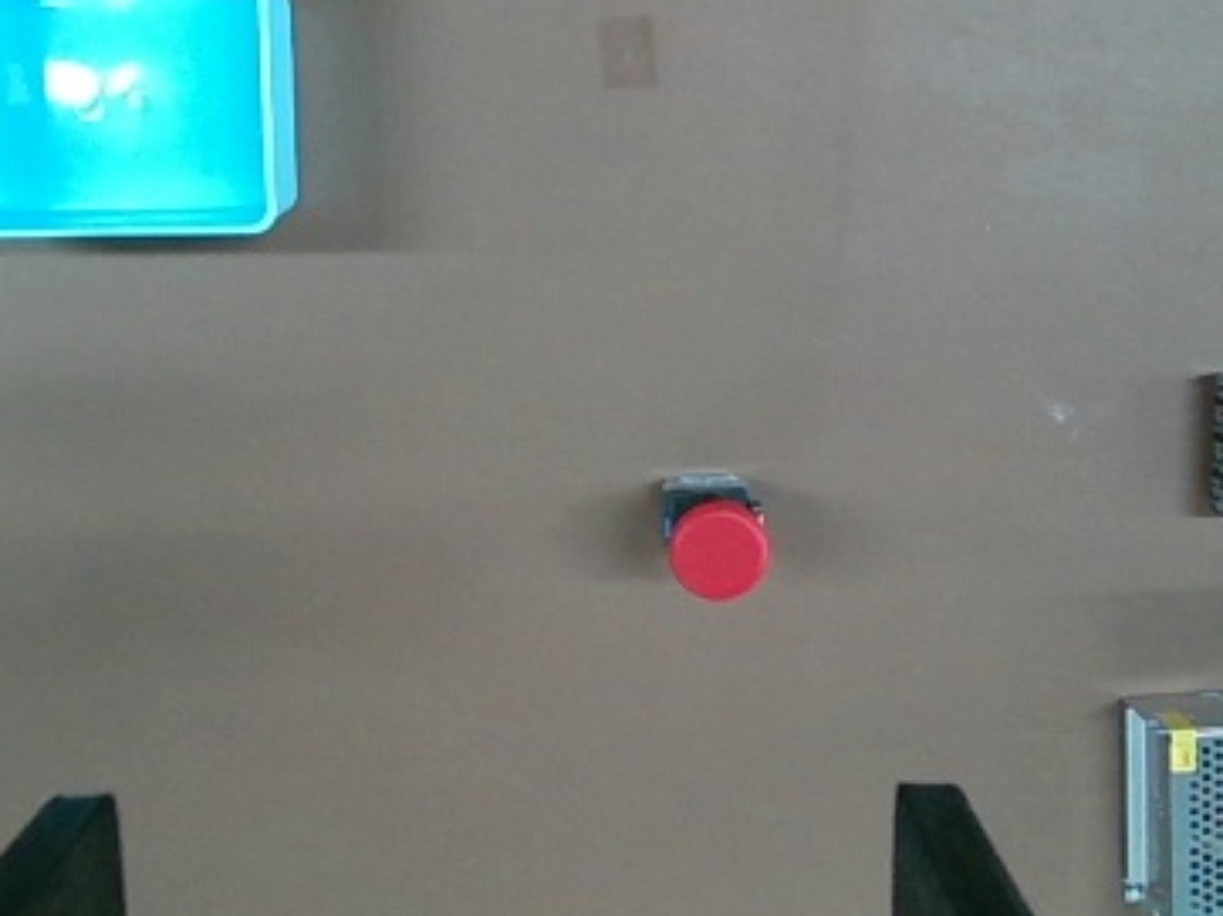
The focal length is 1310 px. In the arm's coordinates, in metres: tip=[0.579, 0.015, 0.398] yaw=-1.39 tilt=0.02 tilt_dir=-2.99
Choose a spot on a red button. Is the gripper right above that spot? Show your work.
Red button: pixel (721, 539)
Spot straight below the gripper: (576, 370)
Offset right in the image ≈ 0.056 m
Offset up in the image ≈ -0.057 m
Image right, in the arm's axes = (cos(yaw), sin(yaw)) = (cos(-1.39), sin(-1.39)) = (0.180, -0.984)
Image up, in the arm's axes = (-sin(yaw), cos(yaw)) = (0.984, 0.180)
Move = offset right * image right + offset up * image up = 0.056 * (0.180, -0.984) + (-0.057) * (0.984, 0.180) = (-0.046, -0.065) m
Goal = tip + move = (0.579, 0.015) + (-0.046, -0.065) = (0.533, -0.050) m
Distance to move = sqrt((-0.046)^2 + (-0.065)^2) = 0.080 m
Lined up (within 0.02 m)? 0.080 >= 0.02, so no
